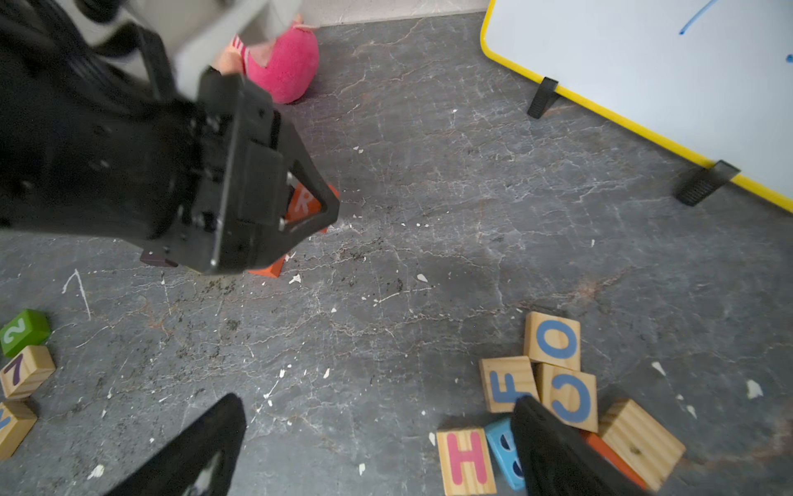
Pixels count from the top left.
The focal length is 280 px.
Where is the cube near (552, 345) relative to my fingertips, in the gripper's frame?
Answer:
right: 11.1 centimeters, down: 4.7 centimeters and forward: 7.5 centimeters
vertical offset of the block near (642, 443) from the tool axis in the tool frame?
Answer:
down: 7.3 centimeters
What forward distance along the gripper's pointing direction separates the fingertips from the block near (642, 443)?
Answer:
3.2 centimeters
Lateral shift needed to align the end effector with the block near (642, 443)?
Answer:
right: 14.6 centimeters
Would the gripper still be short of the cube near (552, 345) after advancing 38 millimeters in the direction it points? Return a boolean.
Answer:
true
